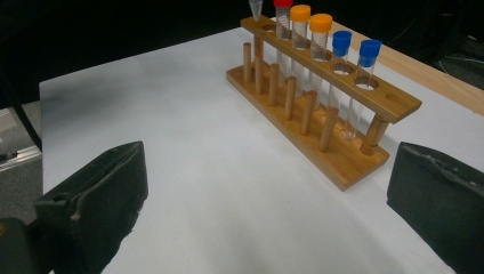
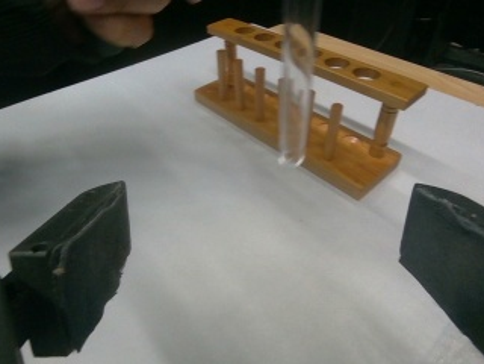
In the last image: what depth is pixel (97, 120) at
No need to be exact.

393 millimeters

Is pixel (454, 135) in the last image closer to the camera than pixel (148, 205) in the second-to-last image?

no

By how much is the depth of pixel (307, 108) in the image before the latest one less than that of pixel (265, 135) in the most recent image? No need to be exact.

90 millimeters

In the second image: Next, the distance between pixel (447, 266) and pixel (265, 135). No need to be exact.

277 millimeters

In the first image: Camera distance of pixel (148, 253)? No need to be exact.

215 millimeters

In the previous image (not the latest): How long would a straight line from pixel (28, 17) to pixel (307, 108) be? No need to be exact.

340 millimeters

